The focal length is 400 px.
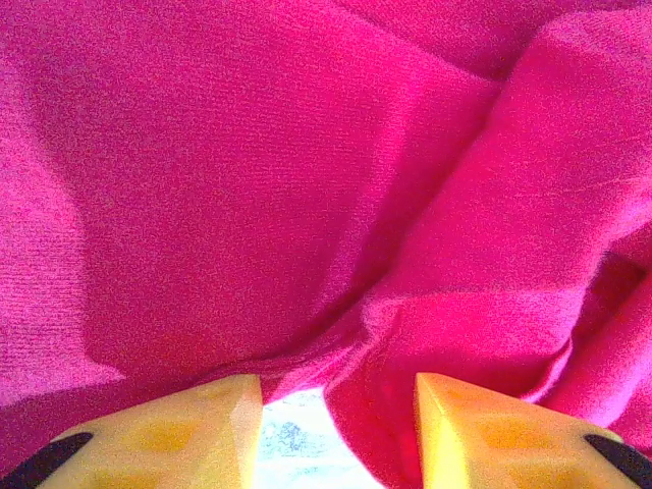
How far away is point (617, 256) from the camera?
0.361ft

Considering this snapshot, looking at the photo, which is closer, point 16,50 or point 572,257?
point 16,50

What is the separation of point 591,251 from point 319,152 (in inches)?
2.48

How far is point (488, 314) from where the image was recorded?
0.089m

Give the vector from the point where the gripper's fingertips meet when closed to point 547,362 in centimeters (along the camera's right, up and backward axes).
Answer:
(5.2, 0.6, -0.4)

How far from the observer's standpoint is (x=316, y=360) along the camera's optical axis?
0.089m

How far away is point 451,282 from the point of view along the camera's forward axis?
0.086 m

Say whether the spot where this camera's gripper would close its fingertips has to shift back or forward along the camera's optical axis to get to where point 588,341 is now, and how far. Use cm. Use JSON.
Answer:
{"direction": "forward", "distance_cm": 2.0}

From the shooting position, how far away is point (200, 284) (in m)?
0.074

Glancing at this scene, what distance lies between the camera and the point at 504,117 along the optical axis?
0.085 meters

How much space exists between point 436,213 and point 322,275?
0.029 m

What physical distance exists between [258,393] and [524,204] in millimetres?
71

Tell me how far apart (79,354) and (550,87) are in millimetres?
103

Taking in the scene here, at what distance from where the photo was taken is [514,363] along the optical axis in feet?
0.314

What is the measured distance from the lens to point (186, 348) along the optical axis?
0.077m

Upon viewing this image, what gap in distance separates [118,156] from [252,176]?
22mm

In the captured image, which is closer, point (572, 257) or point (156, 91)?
point (156, 91)

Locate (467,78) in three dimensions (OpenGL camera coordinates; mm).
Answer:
(29, 36, -86)

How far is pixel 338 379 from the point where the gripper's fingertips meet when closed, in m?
0.004

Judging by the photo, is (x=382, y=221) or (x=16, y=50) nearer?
(x=16, y=50)

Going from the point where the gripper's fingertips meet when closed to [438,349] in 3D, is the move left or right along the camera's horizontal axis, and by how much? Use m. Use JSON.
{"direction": "right", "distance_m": 0.024}

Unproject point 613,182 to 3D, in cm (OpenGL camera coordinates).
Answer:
(5.9, 1.3, -8.2)

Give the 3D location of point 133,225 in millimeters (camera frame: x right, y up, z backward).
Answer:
(-33, 3, -67)

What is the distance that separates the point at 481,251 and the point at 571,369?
55 mm

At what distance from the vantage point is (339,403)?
0.316 ft
